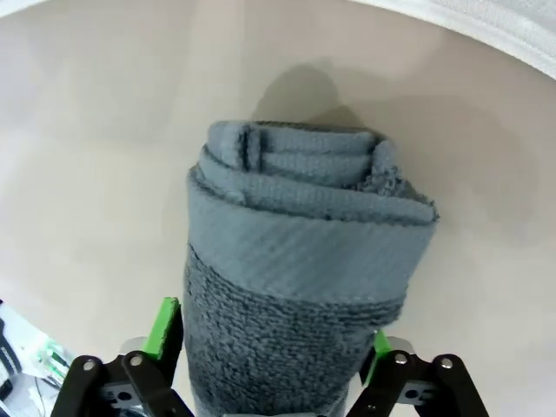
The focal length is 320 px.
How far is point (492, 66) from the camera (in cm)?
9.7
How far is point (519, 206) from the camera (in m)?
0.115
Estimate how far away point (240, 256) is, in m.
0.078
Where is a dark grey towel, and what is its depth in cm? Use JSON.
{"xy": [304, 261], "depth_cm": 7.5}
